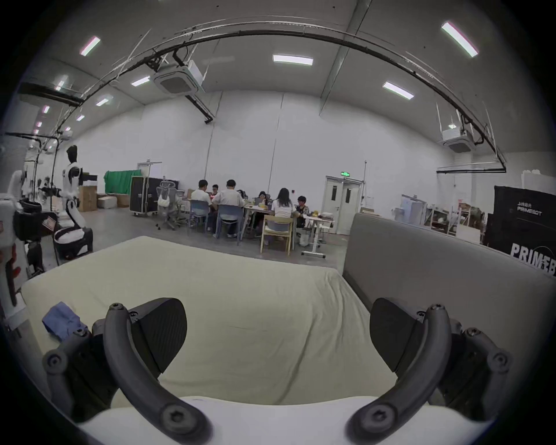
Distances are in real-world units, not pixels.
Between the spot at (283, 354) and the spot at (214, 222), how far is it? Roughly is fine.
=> 3535 mm.
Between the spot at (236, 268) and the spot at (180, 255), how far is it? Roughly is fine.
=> 486 mm.
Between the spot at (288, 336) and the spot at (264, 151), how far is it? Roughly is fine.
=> 6065 mm.
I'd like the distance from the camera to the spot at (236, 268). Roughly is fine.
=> 1143 mm.
